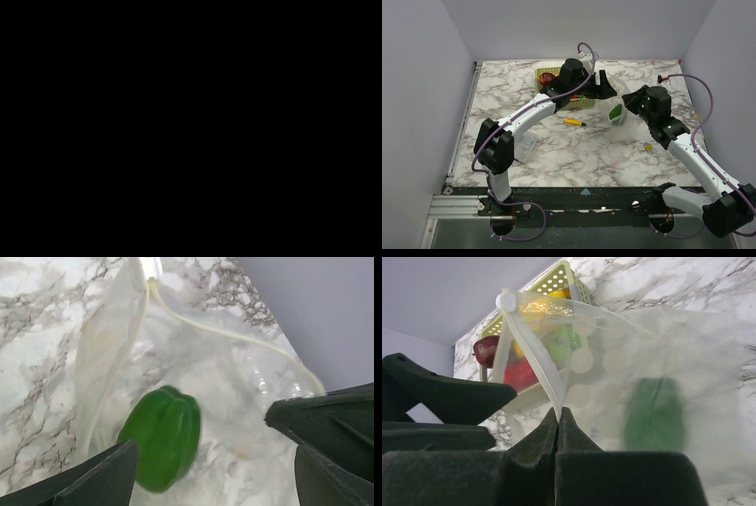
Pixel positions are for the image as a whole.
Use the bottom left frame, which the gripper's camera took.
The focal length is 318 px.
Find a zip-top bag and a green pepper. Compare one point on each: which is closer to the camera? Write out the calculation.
Zip-top bag: at (232, 483), depth ~ 46.4 cm
Green pepper: at (161, 446), depth ~ 26.8 cm
Compare the depths: 26.8 < 46.4
Closer to the camera: green pepper
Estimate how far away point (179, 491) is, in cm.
40.6
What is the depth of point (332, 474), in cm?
10.3
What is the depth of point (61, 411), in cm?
33.7
